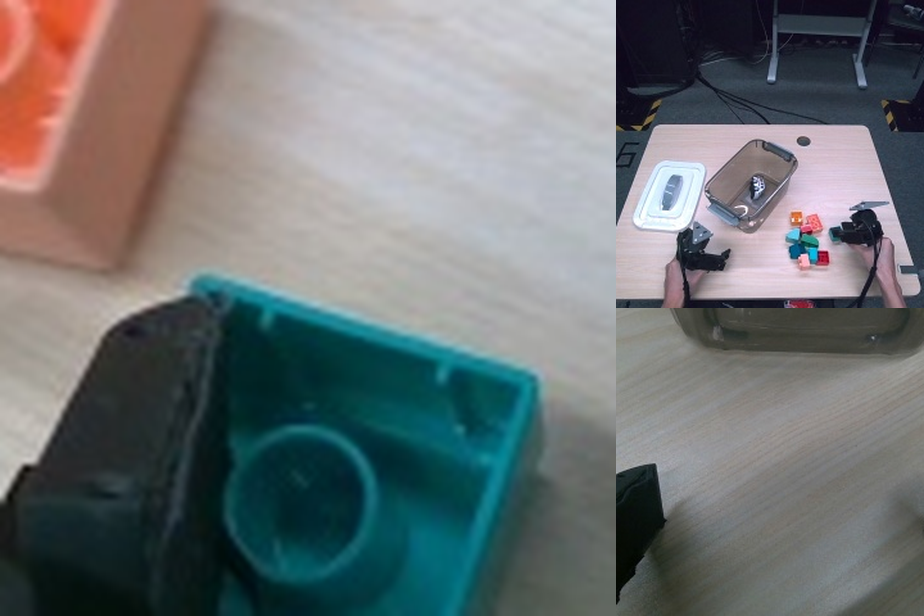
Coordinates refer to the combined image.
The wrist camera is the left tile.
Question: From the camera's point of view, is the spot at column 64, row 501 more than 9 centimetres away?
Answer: no

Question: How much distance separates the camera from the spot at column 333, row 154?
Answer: approx. 13.6 centimetres

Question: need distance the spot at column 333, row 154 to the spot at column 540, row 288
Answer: approx. 2.8 centimetres

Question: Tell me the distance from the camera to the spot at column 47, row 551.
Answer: approx. 6.8 centimetres

